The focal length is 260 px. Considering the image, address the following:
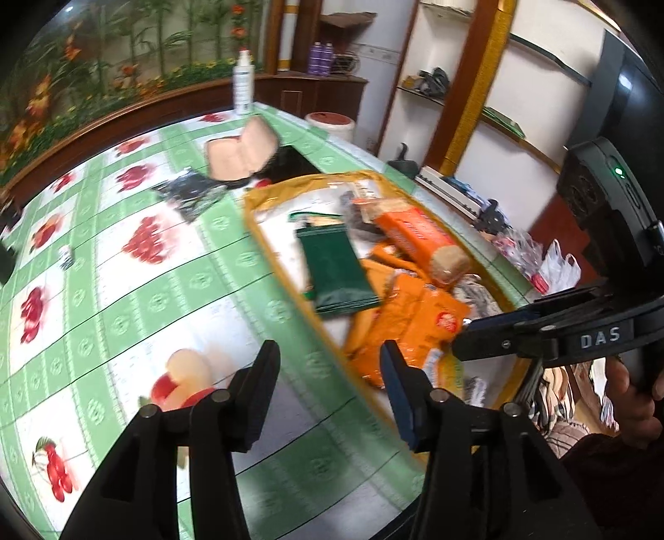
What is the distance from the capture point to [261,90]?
108.7cm

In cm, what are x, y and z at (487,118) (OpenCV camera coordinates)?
(74.0, -75.2, 84.9)

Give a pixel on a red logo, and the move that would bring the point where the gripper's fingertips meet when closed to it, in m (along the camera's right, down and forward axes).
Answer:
[447, 320], offset (0.088, -0.004, 0.045)

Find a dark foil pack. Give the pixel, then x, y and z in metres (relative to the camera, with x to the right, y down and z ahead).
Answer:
[191,193], at (-0.170, -0.105, 0.268)

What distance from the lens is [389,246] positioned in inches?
9.72

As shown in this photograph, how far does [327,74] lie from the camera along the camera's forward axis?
1.120 meters

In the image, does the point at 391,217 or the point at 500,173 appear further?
the point at 500,173

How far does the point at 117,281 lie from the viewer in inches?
8.07

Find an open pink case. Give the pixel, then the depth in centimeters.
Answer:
(243, 152), 36.5 centimeters

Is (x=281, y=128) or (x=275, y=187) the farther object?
(x=281, y=128)

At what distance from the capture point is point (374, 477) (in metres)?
0.145

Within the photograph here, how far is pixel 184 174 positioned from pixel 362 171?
241mm

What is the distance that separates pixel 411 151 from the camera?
1.314 metres

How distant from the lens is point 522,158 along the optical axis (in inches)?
33.06

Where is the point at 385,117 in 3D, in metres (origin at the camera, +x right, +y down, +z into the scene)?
(0.290, -0.847, 1.122)

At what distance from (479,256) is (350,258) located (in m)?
0.168

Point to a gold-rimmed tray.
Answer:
(266,233)

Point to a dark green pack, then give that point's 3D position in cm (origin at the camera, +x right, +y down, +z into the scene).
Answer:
(336,270), at (0.6, -0.7, 21.1)

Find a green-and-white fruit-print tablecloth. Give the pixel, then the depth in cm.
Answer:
(125, 291), 20.1 cm

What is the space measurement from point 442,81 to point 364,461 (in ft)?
4.679

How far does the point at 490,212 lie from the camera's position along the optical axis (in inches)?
38.96

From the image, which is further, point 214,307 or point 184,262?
point 184,262

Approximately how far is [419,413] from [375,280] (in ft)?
0.499
